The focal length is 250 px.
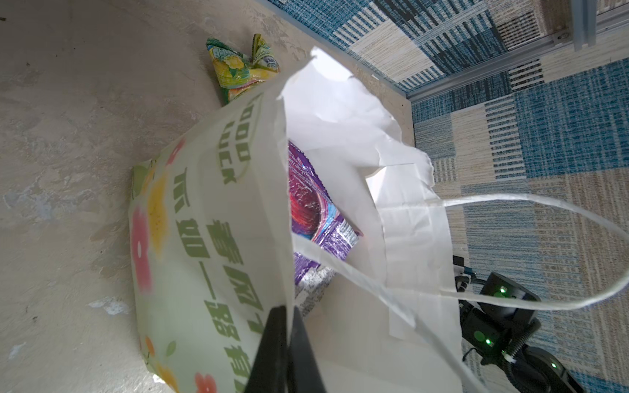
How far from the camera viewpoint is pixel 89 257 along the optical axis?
232mm

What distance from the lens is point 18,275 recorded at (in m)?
0.195

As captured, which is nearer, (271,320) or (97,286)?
(271,320)

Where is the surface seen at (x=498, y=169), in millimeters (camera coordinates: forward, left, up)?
(734, -491, 71)

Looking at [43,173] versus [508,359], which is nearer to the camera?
[43,173]

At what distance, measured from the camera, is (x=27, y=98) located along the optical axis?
0.202m

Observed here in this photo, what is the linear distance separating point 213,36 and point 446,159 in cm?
74.0

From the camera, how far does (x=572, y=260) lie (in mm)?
641

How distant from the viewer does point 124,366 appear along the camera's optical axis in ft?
0.819

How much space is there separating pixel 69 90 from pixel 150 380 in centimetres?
30.7

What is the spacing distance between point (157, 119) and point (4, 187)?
15.0cm

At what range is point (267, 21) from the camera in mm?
431

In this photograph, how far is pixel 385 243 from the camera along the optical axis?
257 millimetres

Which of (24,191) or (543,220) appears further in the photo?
(543,220)

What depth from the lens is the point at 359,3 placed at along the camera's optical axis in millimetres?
502

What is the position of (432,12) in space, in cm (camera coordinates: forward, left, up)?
(54.9, -25.3, 37.5)

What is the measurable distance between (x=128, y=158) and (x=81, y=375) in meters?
0.207

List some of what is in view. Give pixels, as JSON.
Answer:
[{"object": "cord handle", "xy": [571, 206]}]
